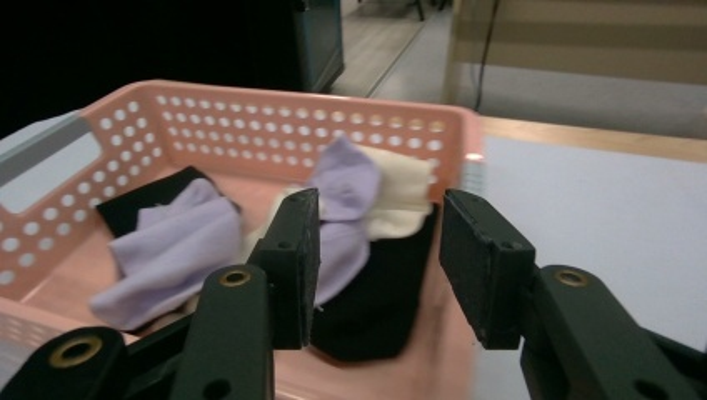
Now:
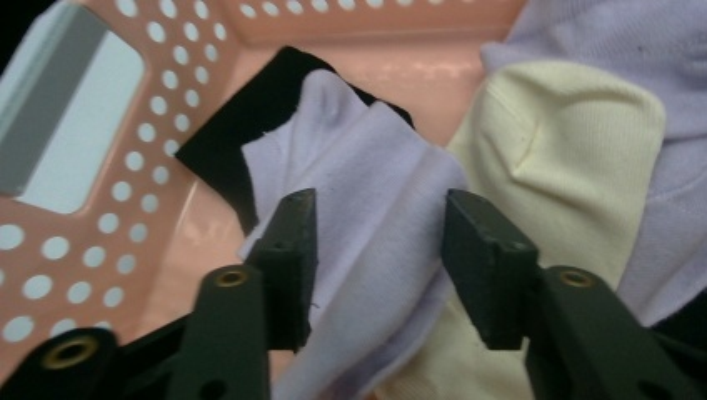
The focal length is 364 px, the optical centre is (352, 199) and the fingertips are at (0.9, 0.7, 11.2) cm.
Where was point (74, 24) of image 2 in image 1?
[71, 124]
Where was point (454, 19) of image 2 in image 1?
[282, 172]
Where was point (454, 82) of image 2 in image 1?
[271, 200]
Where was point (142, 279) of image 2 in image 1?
[32, 274]
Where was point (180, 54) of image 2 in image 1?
[126, 155]
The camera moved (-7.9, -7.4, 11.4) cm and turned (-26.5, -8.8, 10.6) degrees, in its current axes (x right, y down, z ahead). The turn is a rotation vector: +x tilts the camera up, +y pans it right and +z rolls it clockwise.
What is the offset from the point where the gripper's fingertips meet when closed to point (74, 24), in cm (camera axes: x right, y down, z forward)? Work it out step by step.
Same point in image 1: (71, 124)
Lens distortion: small, but the shift is too small to rely on once the turn is undone
Depth ≈ 13.9 cm
Right of the camera ≈ -10.8 cm
Down from the camera ≈ -6.8 cm
Offset = (right, down, depth) - fingertips = (-10.8, -6.8, 13.9) - (0.9, 0.7, 11.2) = (-11.7, -7.5, 2.7) cm
Between the fingers? no
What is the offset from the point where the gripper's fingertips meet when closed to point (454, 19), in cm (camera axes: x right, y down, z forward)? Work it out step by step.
Same point in image 1: (282, 172)
Lens distortion: small
With the camera's turn undone = (282, 172) rotated by (26.5, 8.8, -10.6) degrees = (312, -3)
Disparity in x = 312 - 454 = -142 px
Pixels from centre = 312 - 352 = -40 px
Depth = (focal length × move right - pixels from centre × move ahead) / disparity = (364 × (-7.9) - (-40) × 11.4) / (-142) = (-2875.6 - (-456)) / (-142) = -2419.6 / (-142) = 17.0 cm
Right of the camera = (x - centre x) × depth / focal length = (454 - 352) × 17.0 / 364 = 4.8 cm
Down from the camera = (y - centre y) × depth / focal length = (19 - 199) × 17.0 / 364 = -8.4 cm
Offset = (right, down, depth) - fingertips = (4.8, -8.4, 17.0) - (0.9, 0.7, 11.2) = (3.9, -9.1, 5.8) cm
Between the fingers? no
